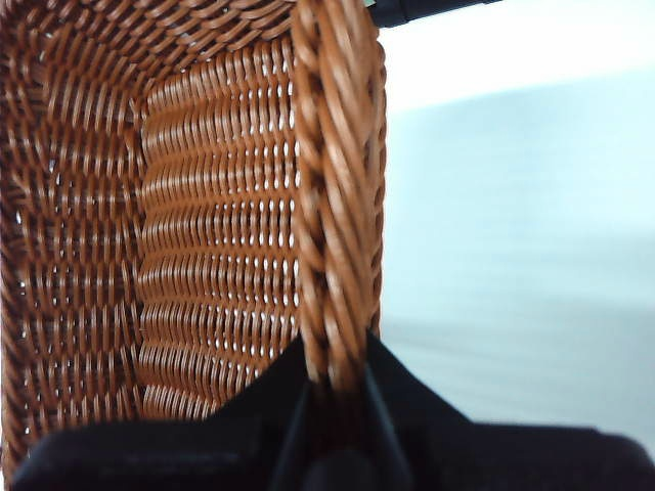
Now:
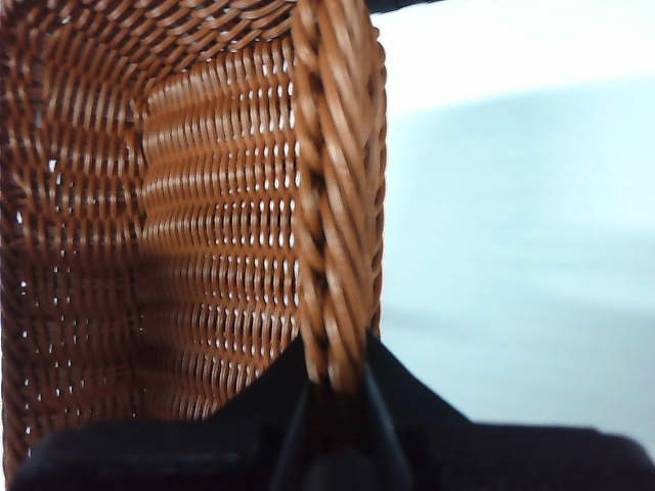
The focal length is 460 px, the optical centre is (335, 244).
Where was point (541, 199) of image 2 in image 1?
[496, 216]
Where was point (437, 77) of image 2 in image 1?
[398, 101]
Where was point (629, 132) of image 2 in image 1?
[574, 149]
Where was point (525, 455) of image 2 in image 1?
on the gripper
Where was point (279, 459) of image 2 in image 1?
on the gripper
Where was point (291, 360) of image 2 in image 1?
on the gripper
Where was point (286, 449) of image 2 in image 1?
on the gripper
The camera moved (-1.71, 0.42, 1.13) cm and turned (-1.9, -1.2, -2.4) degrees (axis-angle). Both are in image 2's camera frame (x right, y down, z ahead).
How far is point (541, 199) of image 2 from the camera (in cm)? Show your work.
Match in image 1: (496, 216)
Lens distortion: small
With the camera's turn undone = (496, 216) rotated by (1.9, 1.2, 2.4) degrees = (509, 207)
Parallax in x = 509 - 541 = -32 px
Pixels from centre = 509 - 335 = 174 px
Depth = (focal length · move right - pixels from centre · move ahead) / parallax = (460 · (-1.71) - 174 · 1.13) / (-32) = (-786.6 - 196.62) / (-32) = -983.22 / (-32) = 30.7 cm
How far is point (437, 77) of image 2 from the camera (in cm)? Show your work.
Match in image 1: (398, 101)
Lens distortion: small
With the camera's turn undone = (398, 101) rotated by (1.9, 1.2, 2.4) degrees = (415, 87)
Parallax in x = 415 - 437 = -22 px
Pixels from centre = 415 - 335 = 80 px
Depth = (focal length · move right - pixels from centre · move ahead) / parallax = (460 · (-1.71) - 80 · 1.13) / (-22) = (-786.6 - 90.4) / (-22) = -877 / (-22) = 39.9 cm
